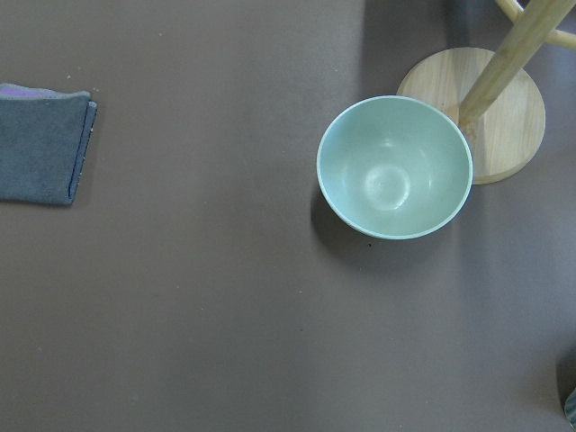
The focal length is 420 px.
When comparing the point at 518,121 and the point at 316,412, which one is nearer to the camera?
the point at 316,412

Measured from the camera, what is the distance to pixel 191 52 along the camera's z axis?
470mm

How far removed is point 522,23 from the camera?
11.44 inches

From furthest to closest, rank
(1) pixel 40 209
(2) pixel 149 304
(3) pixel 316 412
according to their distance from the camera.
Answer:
(1) pixel 40 209 → (2) pixel 149 304 → (3) pixel 316 412

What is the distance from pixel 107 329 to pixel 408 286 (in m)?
0.288

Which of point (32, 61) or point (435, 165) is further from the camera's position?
point (32, 61)

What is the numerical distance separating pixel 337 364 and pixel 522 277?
0.191 m

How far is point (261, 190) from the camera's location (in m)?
0.424

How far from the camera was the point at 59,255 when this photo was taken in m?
0.417

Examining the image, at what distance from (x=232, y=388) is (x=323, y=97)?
30.4 cm

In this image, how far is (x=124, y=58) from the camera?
472mm

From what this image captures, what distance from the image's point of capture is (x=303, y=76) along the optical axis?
0.455m

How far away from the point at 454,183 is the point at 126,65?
1.224ft

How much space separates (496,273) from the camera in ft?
1.281

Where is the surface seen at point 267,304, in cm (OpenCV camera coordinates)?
(-2.0, 8.5, 39.4)

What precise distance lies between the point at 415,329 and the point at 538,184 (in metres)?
0.190

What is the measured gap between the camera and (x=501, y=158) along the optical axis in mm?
408

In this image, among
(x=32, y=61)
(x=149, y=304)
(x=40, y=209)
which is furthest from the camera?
(x=32, y=61)

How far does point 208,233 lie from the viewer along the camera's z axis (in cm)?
41.5

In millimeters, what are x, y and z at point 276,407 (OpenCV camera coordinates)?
(-11, 171, 370)

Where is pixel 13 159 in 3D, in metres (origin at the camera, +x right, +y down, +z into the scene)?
(-0.291, -0.058, 0.437)

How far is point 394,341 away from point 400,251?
0.084 meters

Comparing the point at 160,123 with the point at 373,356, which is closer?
the point at 373,356
